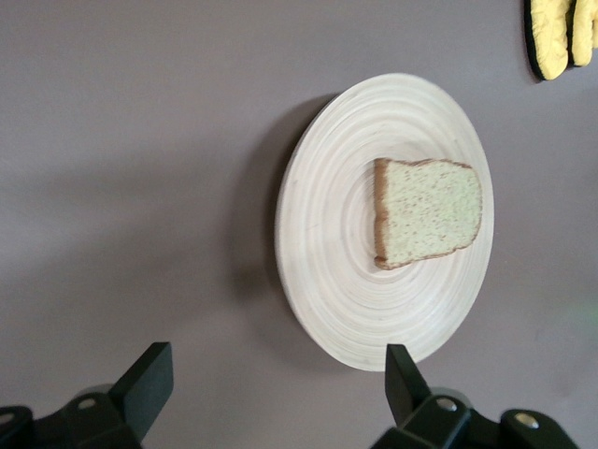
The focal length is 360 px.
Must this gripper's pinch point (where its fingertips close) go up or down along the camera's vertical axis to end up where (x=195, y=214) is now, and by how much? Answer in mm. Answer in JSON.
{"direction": "up", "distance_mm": 74}

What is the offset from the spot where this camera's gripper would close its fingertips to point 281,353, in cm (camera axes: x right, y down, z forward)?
(-0.9, 5.9, 18.9)

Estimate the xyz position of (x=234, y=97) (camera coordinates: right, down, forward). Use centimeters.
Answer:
(-5.7, -11.2, 31.0)

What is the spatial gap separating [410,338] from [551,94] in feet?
1.597

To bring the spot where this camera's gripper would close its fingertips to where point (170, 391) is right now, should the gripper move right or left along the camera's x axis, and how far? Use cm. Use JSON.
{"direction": "left", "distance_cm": 4.5}

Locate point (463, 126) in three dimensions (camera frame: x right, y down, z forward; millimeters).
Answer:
(189, -119, 421)

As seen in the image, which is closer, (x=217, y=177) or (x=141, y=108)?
(x=141, y=108)

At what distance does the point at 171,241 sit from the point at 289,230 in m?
0.097

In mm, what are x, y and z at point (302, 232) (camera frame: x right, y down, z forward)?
(0, 3, 325)

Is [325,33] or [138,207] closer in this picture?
[138,207]

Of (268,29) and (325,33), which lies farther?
(325,33)

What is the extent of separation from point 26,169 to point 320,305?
0.251 m

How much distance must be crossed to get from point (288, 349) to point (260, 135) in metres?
0.207

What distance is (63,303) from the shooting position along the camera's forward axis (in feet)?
0.831

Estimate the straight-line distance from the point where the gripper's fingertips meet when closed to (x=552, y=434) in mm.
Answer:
104

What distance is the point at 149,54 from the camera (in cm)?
27.1

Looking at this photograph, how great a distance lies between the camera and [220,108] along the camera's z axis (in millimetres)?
304

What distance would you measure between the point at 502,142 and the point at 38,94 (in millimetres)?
550

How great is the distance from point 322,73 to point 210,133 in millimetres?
134

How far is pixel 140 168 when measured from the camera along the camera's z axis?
27.4cm

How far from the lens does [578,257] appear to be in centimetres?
68.7

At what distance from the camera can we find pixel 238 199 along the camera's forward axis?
1.044ft

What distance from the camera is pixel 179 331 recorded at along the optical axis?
0.978 ft

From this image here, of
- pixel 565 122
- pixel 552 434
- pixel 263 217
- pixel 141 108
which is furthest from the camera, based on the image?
pixel 565 122

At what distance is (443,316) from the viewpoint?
43.2 centimetres

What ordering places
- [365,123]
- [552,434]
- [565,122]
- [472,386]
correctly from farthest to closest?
[565,122] > [472,386] > [365,123] > [552,434]

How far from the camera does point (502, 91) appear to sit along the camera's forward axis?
517 mm
